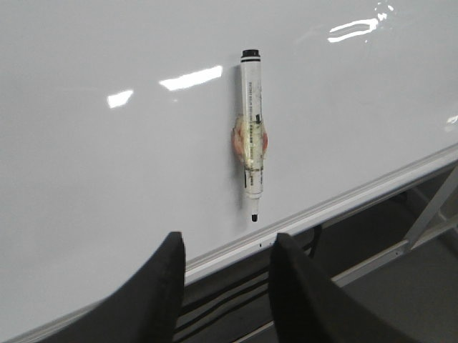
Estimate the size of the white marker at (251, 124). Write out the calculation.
Real size: about 13.9 cm
Edges: (251, 49), (253, 221)
Size in pixels = sqrt((253 - 251)^2 + (221 - 49)^2) = 172 px
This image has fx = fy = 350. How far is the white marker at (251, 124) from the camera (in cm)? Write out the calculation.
Depth = focal length * real size / size in pixels = 350 * 13.9 / 172 = 28.3 cm
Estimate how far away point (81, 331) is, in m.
0.062
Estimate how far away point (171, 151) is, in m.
0.280
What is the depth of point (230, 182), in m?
0.305
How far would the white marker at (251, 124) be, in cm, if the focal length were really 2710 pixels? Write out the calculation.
Depth = focal length * real size / size in pixels = 2710 * 13.9 / 172 = 219.0 cm
